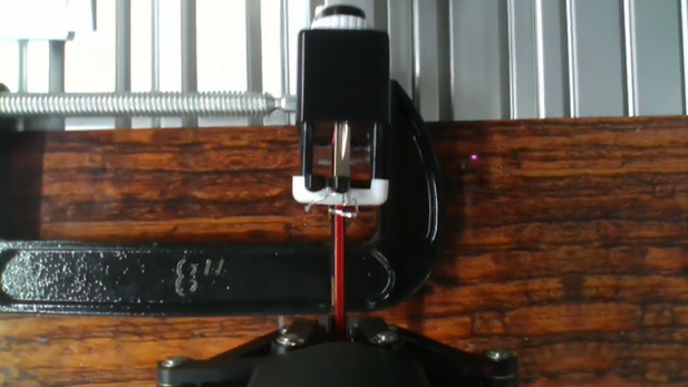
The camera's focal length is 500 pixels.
The camera is separated from the silver threaded rod located at (134,104) by 290mm.
The distance between the lens and the pencil sharpener located at (344,113) is 233mm.
Of the pair the large black C-shaped clamp located at (155,273) and the spot at (352,73), the one farther out is the large black C-shaped clamp located at (155,273).
Measured in 3D, the distance from the pencil sharpener located at (344,113) to the spot at (330,36) is 37mm.
The spot at (20,254) and the spot at (330,36) differ in depth, and the closer of them is the spot at (330,36).
The distance from the camera to the spot at (561,223) is 318mm.
The depth of the spot at (286,66) is 316mm.
